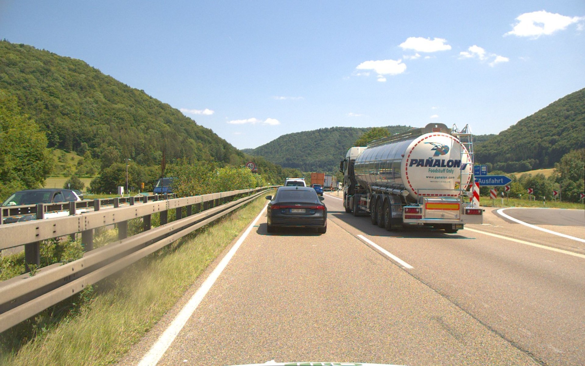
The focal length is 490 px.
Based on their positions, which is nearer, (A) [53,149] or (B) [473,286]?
(B) [473,286]

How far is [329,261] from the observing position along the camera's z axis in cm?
961

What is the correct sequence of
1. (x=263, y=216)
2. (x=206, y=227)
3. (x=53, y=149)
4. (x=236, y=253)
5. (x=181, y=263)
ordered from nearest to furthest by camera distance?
1. (x=181, y=263)
2. (x=236, y=253)
3. (x=206, y=227)
4. (x=263, y=216)
5. (x=53, y=149)

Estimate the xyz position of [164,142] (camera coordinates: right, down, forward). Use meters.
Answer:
(-3.71, -1.00, 13.80)

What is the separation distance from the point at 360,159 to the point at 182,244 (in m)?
15.5

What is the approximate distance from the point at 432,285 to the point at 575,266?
12.2 ft

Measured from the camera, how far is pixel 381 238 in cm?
1399

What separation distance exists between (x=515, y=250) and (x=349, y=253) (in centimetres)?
408

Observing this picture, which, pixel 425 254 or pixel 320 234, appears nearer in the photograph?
pixel 425 254

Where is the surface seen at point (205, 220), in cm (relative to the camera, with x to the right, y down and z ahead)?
(-231, 98, 1234)

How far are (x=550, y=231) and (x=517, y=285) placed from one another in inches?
417

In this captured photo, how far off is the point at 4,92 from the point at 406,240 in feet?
157

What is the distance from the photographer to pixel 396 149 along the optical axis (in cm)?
1704

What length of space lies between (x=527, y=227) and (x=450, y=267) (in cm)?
1099

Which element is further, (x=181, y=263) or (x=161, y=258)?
(x=161, y=258)

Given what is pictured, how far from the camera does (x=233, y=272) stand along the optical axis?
8393 millimetres

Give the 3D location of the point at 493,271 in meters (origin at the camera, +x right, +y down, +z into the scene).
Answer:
(3.47, 1.54, 8.70)

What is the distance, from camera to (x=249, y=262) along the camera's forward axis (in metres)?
9.30

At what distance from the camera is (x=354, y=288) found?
7338 mm

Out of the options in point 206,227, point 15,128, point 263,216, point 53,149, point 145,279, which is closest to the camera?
point 145,279

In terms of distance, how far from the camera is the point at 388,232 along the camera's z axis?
15735 mm

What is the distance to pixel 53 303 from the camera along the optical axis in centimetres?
419

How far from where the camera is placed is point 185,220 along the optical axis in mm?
10976
